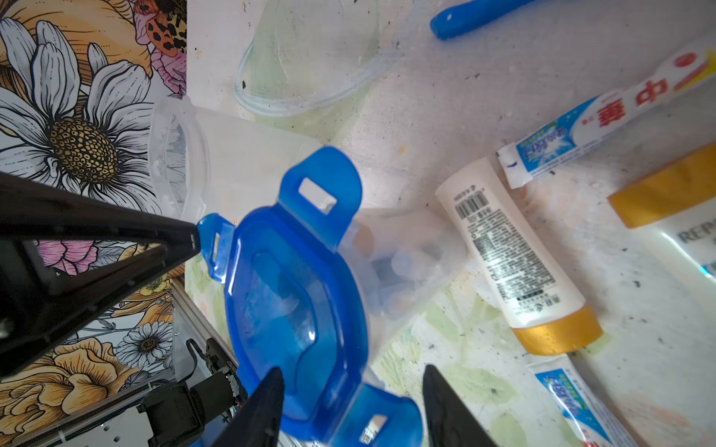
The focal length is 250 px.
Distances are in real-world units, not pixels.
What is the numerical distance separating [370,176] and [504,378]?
0.189 meters

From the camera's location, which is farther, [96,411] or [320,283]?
[96,411]

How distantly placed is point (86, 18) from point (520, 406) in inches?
28.11

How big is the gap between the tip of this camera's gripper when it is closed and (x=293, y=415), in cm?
3.4

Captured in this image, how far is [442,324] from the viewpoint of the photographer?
214 mm

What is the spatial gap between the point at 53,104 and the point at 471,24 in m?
0.592

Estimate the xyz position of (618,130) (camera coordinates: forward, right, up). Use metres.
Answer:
(0.138, 0.148, 0.053)

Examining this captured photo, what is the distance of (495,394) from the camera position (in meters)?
0.195

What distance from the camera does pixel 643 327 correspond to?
0.142 meters

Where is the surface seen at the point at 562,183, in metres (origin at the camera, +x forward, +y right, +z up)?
(0.156, 0.132, 0.029)

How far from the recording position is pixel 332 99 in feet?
0.838

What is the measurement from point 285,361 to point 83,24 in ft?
1.936

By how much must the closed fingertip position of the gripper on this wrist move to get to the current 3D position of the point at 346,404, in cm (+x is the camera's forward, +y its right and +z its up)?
(-0.1, -0.2, -0.9)

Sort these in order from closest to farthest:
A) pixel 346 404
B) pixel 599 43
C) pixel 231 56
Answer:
pixel 346 404, pixel 599 43, pixel 231 56

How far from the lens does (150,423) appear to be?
1.150ft

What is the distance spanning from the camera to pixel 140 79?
0.449m

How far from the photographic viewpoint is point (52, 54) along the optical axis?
37.5 centimetres

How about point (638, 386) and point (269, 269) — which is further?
point (638, 386)

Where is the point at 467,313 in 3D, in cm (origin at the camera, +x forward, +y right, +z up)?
(20.0, 9.3, -6.0)

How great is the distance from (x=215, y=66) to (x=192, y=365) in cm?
58.9

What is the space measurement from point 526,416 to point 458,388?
0.047 metres

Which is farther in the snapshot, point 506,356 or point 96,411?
point 96,411

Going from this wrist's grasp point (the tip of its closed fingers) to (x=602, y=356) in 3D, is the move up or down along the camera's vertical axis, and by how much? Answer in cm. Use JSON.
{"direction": "down", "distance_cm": 2.0}

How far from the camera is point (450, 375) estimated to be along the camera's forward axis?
21.5cm

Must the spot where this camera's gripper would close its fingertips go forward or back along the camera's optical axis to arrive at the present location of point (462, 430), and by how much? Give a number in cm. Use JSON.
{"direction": "back", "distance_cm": 3.1}

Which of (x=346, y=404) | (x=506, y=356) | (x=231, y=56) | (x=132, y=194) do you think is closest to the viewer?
(x=346, y=404)

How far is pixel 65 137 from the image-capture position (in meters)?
0.410
